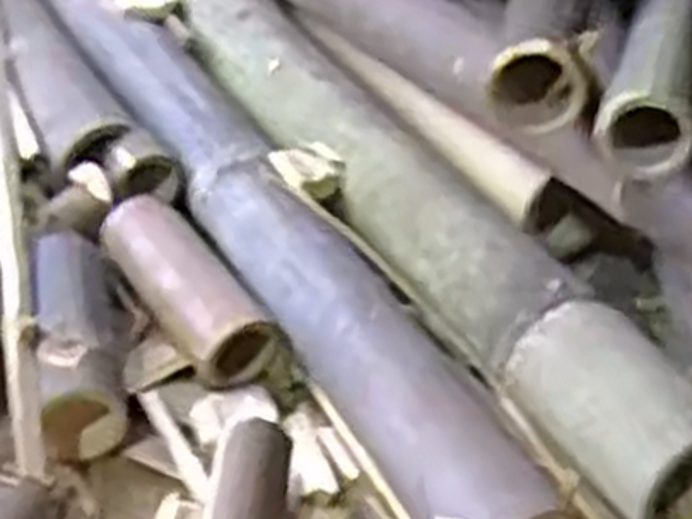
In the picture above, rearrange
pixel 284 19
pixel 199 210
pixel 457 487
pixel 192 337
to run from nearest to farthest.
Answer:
pixel 457 487 → pixel 192 337 → pixel 199 210 → pixel 284 19

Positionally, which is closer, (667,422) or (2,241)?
(667,422)

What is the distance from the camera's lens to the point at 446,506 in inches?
27.25

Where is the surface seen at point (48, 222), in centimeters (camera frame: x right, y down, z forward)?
(-19.1, -2.4, 85.9)

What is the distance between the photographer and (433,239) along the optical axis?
0.83m

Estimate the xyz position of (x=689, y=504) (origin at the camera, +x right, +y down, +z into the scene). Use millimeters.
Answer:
(184, 131, 726)

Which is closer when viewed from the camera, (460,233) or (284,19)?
(460,233)

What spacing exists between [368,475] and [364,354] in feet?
0.23

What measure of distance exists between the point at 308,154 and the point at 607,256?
210 mm

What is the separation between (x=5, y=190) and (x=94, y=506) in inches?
8.93

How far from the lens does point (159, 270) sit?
845mm

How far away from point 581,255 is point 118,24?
0.39 meters

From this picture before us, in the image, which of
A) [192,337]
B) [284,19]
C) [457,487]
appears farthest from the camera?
[284,19]

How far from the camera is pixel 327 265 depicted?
79.9 cm

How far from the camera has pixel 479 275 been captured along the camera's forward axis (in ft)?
2.64

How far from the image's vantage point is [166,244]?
0.86 meters

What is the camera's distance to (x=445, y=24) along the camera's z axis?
2.857ft

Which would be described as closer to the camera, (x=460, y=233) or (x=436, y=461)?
(x=436, y=461)

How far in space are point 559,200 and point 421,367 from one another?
21.8 cm

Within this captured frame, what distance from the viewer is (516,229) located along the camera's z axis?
2.699 feet

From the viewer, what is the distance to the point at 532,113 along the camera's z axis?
71.6 cm

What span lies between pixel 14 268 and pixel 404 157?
254 mm

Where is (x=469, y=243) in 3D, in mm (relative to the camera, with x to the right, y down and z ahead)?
(74, -10, 816)
